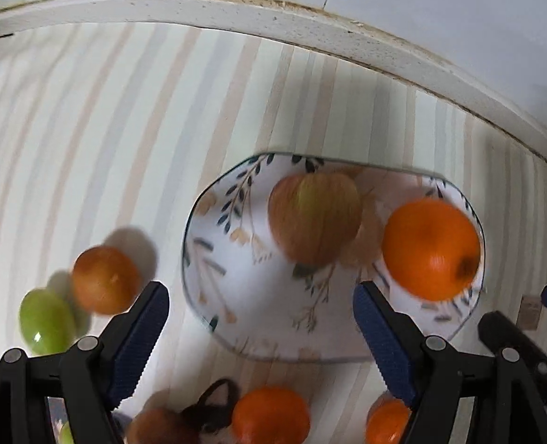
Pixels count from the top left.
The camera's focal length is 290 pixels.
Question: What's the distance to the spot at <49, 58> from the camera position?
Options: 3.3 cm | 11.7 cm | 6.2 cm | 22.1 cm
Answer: 22.1 cm

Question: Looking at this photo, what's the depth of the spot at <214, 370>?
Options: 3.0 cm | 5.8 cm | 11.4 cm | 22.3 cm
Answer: 22.3 cm

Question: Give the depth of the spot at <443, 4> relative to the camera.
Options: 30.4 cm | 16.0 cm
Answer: 16.0 cm

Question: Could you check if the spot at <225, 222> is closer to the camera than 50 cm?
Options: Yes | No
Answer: Yes

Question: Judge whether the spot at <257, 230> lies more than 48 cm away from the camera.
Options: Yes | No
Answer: No

